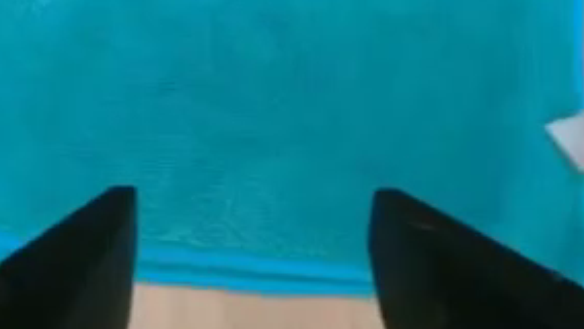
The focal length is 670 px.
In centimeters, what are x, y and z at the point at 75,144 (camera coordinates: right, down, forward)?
(-8.1, -0.7, 23.8)

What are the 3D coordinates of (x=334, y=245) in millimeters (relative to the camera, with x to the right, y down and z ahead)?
(14, 28, 244)

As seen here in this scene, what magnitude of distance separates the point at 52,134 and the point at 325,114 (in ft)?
0.34

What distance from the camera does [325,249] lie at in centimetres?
24.4

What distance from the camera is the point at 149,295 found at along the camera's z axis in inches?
9.37

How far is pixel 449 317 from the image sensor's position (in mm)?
83

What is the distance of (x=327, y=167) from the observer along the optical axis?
0.25 meters

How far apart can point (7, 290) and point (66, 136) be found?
0.595 ft

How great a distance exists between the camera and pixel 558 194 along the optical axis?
0.26 m

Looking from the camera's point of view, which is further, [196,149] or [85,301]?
[196,149]

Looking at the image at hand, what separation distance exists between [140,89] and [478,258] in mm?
191

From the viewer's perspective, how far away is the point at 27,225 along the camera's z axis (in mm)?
226

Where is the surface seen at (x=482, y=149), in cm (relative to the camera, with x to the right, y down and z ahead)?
(6.9, -0.6, 25.7)

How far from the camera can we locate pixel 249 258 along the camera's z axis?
9.43 inches

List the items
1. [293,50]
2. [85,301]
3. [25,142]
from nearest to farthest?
[85,301] → [25,142] → [293,50]

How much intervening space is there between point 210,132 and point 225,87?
2.0cm

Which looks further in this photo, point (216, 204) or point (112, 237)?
point (216, 204)

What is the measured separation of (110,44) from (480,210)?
0.499 ft

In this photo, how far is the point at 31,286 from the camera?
0.07 metres

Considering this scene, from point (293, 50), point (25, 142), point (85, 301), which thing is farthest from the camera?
point (293, 50)

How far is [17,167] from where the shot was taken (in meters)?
0.23

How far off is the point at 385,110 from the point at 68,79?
122 millimetres

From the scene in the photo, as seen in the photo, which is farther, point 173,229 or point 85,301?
point 173,229
